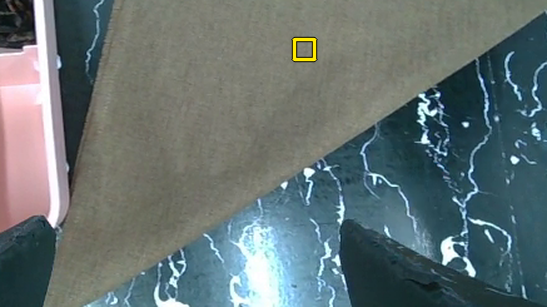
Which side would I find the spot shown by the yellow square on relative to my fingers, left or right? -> Looks like right.
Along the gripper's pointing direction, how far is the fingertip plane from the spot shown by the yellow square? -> 231 millimetres from the fingertips.
